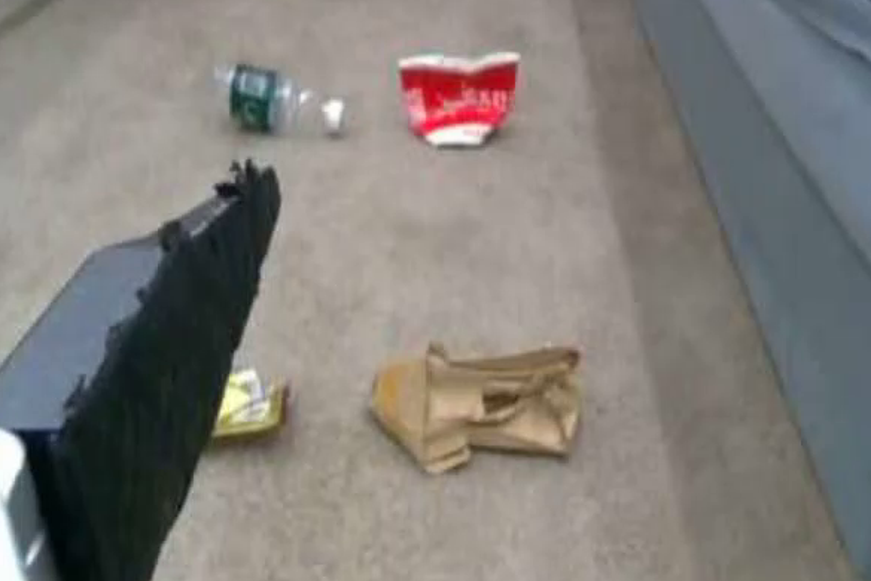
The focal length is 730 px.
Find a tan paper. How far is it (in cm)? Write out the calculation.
Pixel: (442, 405)
Edges: (372, 408), (578, 408)
Span in the image = 578 - 372 = 206 px
True span: about 17.4 cm
Depth = focal length * true span / span in the image = 730 * 17.4 / 206 = 61.7 cm
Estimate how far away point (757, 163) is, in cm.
74.1
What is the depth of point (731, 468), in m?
0.62
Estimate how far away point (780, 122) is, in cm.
65.6
